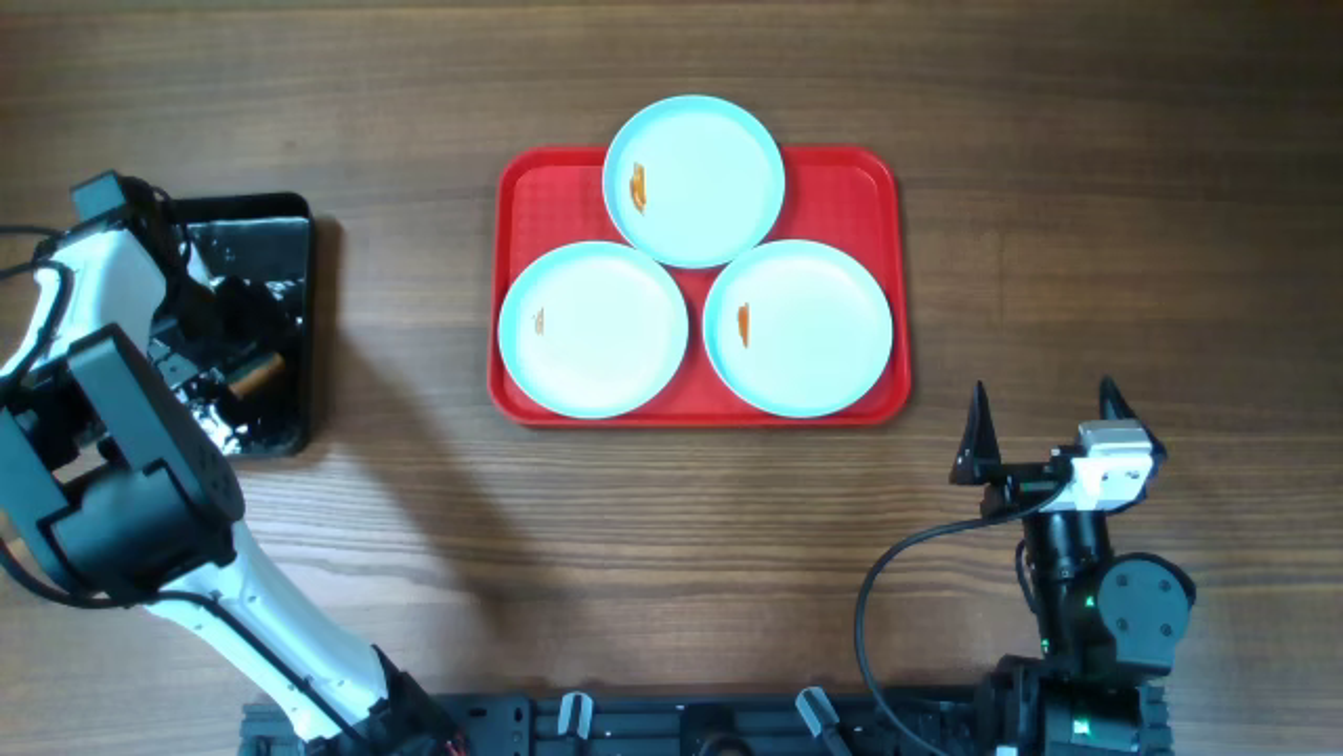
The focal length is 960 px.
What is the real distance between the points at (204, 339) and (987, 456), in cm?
63.1
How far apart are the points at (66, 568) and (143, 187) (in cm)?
39.8
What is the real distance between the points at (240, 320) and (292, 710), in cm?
36.7
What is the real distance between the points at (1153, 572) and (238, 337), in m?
0.74
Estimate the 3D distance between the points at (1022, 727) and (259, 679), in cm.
49.9
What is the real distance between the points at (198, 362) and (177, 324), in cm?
8.2
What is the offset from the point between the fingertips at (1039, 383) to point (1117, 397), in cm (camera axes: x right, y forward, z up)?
5.1, -2.1, -1.1
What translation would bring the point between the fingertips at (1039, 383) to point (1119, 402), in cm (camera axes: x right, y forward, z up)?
5.1, -2.4, -1.4
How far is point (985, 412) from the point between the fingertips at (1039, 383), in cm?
6.2
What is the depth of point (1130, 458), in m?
0.71
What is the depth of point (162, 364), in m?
0.83
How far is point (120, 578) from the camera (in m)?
0.52
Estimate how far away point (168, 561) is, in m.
0.55
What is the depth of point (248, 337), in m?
0.84
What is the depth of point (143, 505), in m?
0.50
